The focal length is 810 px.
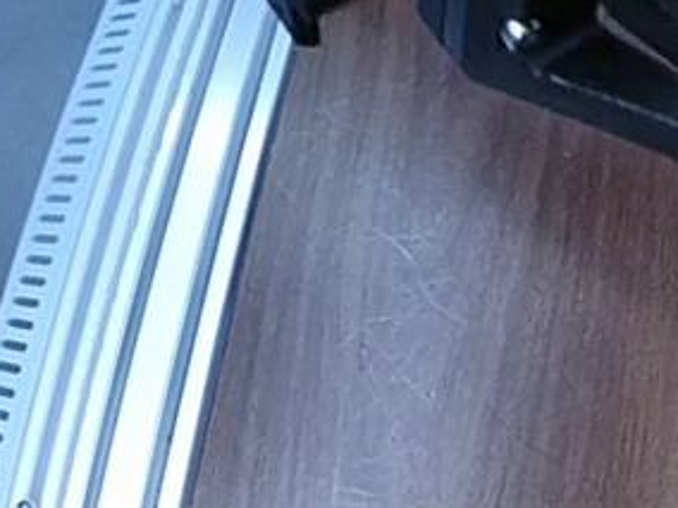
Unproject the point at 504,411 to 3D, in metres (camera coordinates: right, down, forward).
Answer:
(0.057, 0.055, 0.276)

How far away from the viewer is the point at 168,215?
361 mm

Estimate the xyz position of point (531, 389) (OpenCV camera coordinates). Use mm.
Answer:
(67, 48, 276)

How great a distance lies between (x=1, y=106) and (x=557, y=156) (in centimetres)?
31.2

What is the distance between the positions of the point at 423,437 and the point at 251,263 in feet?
0.344

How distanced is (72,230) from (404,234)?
0.165 metres

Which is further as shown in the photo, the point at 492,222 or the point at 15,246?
the point at 15,246

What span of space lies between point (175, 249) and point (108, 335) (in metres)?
0.049

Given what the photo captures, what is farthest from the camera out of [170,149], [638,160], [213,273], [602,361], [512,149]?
[170,149]

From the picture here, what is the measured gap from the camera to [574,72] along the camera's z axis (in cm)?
12.1

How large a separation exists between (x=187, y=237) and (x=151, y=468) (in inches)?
4.01

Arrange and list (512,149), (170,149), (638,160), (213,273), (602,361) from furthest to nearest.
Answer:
(170,149)
(213,273)
(512,149)
(638,160)
(602,361)

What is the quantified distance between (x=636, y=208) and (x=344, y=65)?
0.479 feet

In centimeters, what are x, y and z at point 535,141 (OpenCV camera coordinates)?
(7.7, -4.3, 30.9)

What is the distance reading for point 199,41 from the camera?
396mm

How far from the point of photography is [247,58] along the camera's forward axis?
37.9 cm

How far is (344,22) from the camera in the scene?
366mm

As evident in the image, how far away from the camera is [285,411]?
0.307 m

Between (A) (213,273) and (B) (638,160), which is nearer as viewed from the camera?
(B) (638,160)

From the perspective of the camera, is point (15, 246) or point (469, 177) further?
point (15, 246)

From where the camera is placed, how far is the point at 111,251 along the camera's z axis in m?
0.363

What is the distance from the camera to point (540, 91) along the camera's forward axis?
128 millimetres

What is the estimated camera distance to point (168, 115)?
1.258 feet
